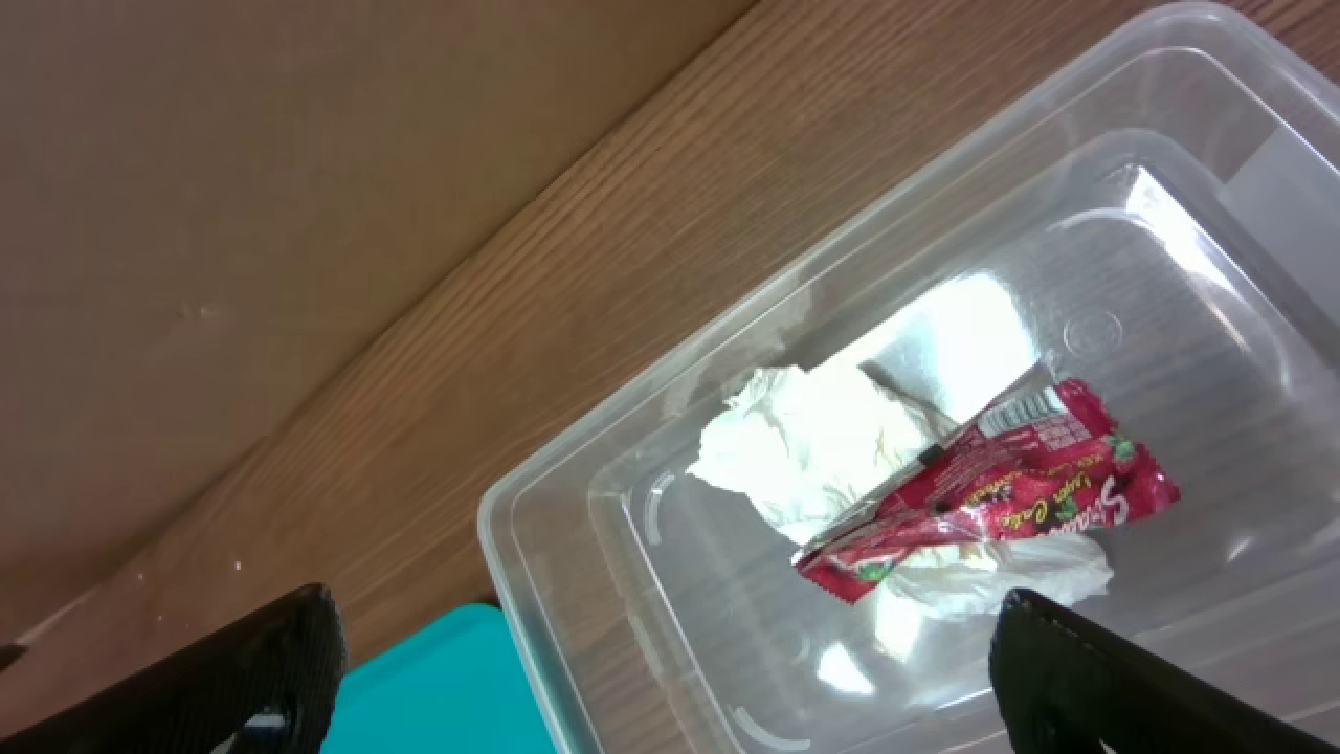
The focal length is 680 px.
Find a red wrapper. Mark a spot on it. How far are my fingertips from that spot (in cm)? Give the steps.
Where the fingertips would meet: at (662, 624), depth ≈ 9.5 cm
Red wrapper: at (1039, 472), depth ≈ 24.7 cm
Forward = object depth - fingertip depth = 24.7 - 9.5 = 15.2 cm
Right of the fingertips ≈ 13.8 cm
Down from the fingertips ≈ 0.1 cm
Distance = √(forward² + right² + down²) = √(15.2² + 13.8² + 0.1²) = 20.5 cm
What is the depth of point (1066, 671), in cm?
7.8
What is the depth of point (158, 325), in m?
0.39
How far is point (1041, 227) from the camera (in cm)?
29.1
